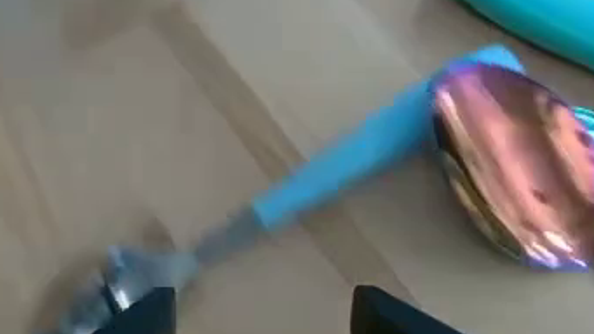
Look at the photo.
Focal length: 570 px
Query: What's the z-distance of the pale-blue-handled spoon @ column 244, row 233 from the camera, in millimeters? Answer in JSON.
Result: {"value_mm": 162}
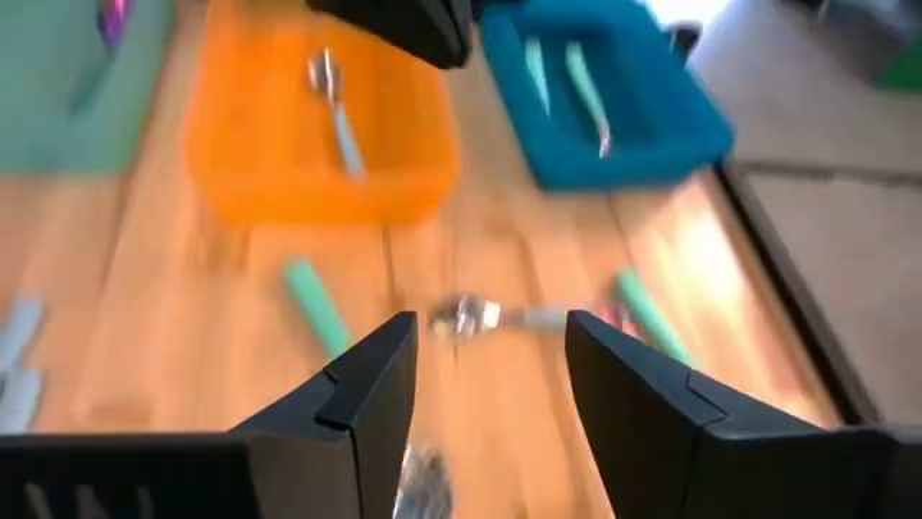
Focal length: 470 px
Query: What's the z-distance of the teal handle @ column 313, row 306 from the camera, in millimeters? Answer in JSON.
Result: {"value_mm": 320}
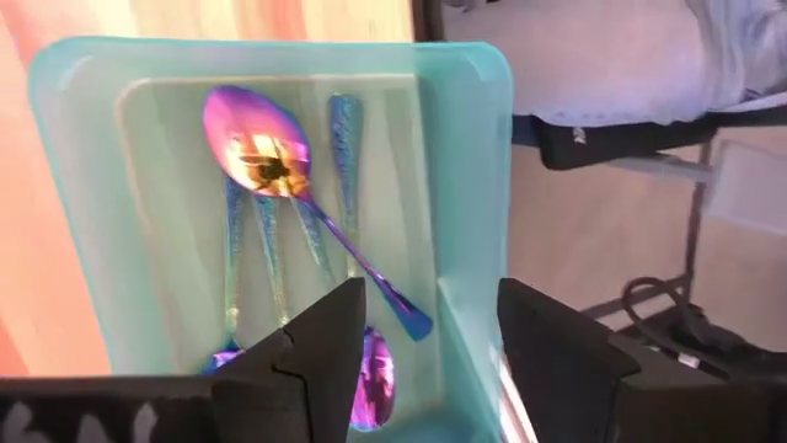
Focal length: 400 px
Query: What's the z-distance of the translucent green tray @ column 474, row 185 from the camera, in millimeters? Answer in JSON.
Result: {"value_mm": 247}
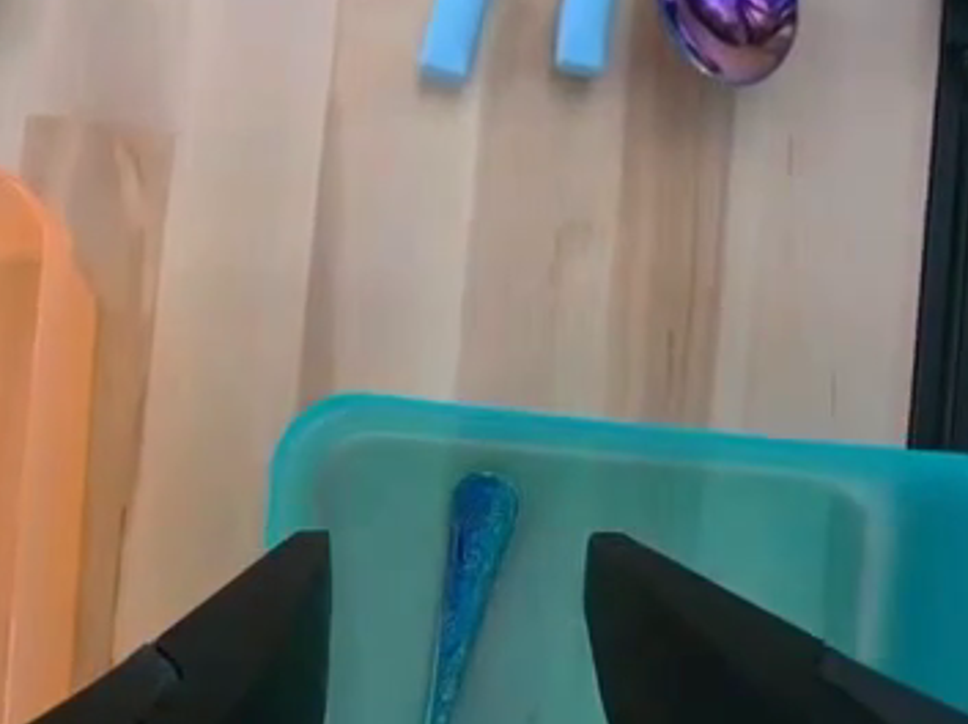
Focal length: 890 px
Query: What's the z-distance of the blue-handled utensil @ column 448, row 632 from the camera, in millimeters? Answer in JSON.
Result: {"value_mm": 262}
